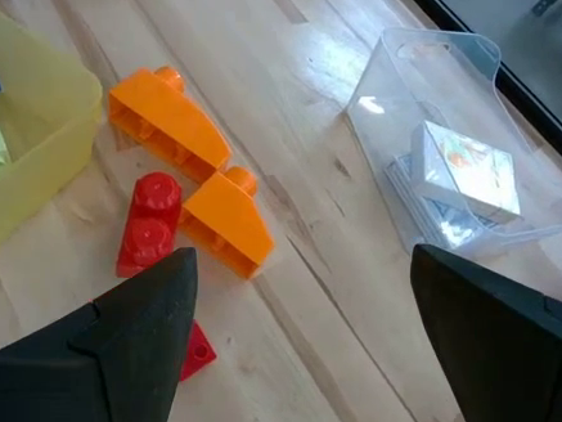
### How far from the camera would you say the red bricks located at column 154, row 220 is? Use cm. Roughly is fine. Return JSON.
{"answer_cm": 25}

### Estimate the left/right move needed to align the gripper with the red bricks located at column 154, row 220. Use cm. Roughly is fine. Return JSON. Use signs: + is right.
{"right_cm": -8}

